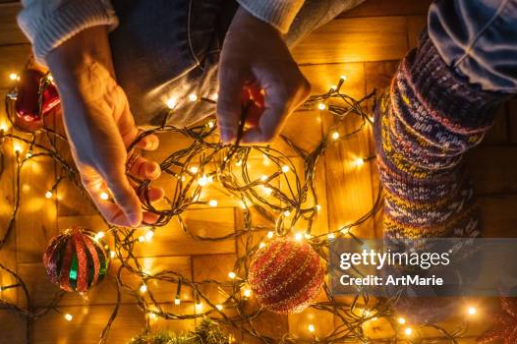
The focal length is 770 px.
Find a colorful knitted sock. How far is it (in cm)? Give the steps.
Location: (430, 145)
Endpoints: (426, 236), (428, 35)
Span in the image = sqrt((428 - 426)^2 + (236 - 35)^2) = 201 px
True span ≈ 19.7 cm
Distance = focal length * true span / span in the image = 770 * 19.7 / 201 = 75.5 cm
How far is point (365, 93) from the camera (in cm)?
93.6
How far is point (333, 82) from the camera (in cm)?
93.7
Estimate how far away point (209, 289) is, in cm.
93.9
